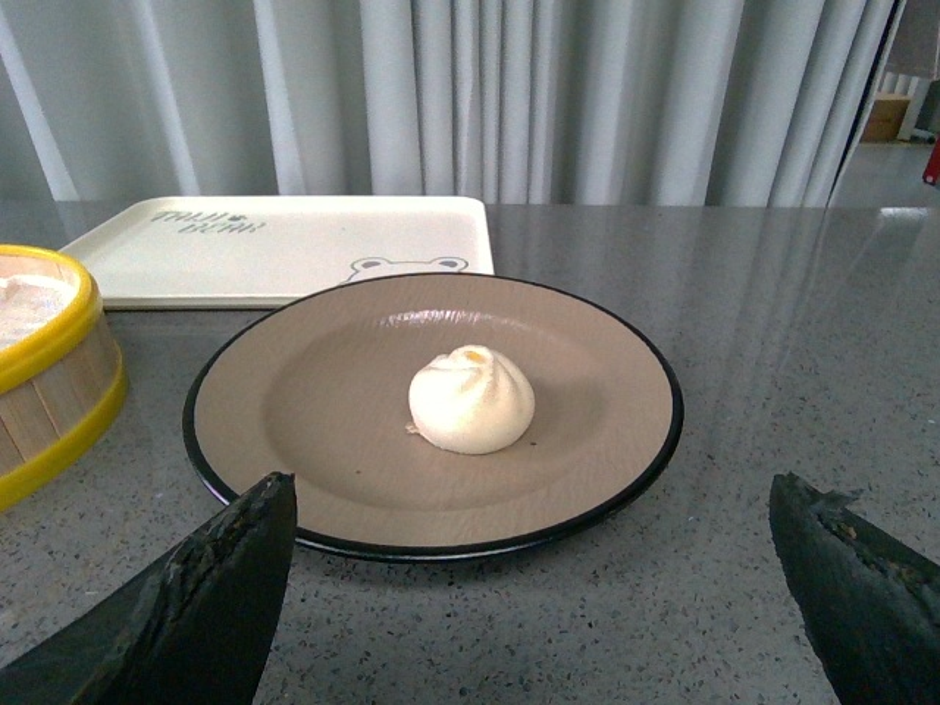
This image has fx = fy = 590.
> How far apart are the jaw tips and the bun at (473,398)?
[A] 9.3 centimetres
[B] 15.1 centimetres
[B]
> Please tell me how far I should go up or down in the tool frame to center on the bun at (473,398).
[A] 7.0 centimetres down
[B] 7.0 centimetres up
[A]
